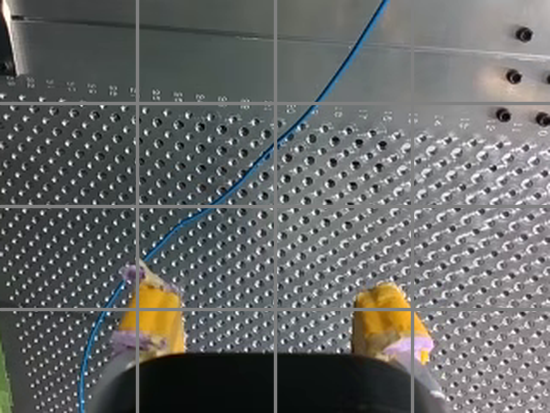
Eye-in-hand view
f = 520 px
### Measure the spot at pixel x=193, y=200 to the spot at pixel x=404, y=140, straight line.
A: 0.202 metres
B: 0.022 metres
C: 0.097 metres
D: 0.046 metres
A: 0.202 metres

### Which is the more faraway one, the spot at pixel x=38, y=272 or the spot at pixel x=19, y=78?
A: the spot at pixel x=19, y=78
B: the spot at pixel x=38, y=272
B: the spot at pixel x=38, y=272

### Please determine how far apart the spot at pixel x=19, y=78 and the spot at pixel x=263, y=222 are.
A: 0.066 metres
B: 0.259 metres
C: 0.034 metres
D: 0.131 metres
B: 0.259 metres

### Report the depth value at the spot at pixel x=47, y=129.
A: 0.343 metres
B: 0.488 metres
B: 0.488 metres

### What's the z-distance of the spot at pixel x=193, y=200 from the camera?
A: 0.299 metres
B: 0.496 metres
B: 0.496 metres

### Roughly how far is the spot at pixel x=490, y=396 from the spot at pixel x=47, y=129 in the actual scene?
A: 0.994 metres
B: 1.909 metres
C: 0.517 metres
C: 0.517 metres

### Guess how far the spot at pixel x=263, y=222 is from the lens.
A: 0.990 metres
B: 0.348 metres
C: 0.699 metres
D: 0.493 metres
D: 0.493 metres

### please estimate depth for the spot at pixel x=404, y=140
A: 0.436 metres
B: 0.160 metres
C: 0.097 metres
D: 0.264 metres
A: 0.436 metres

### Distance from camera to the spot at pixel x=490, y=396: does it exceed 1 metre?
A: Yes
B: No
B: No

